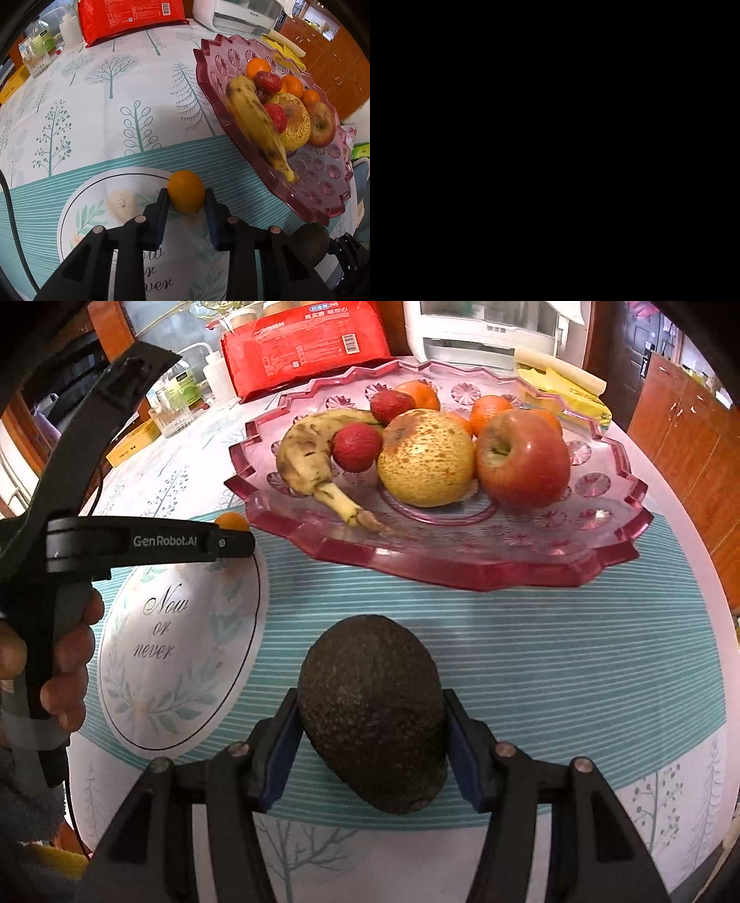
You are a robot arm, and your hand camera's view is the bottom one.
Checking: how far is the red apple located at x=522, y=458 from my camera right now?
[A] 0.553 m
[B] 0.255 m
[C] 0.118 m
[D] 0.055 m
C
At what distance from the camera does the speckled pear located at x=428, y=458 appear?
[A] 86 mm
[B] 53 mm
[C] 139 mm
C
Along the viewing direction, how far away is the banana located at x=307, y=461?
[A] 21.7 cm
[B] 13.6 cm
B
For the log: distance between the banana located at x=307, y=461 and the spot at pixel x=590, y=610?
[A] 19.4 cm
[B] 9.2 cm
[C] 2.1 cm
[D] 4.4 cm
A
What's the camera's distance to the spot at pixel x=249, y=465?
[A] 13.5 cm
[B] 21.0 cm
A
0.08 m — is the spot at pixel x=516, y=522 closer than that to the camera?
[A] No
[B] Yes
A
